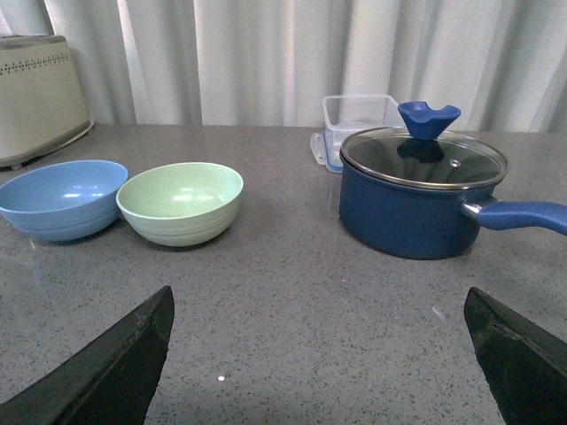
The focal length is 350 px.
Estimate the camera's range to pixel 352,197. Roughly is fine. ~38 cm
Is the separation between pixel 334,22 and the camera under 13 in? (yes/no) no
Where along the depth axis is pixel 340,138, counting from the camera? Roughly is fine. ~52 cm
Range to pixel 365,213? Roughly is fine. ~37 cm
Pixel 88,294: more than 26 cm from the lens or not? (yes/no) yes
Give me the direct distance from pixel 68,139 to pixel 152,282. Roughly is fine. ~50 cm
